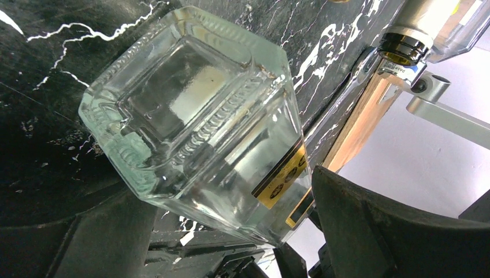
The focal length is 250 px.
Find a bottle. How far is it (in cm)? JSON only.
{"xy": [188, 111], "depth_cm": 8.6}
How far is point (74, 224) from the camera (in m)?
0.071
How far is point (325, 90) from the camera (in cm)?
26.5
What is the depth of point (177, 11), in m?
0.098
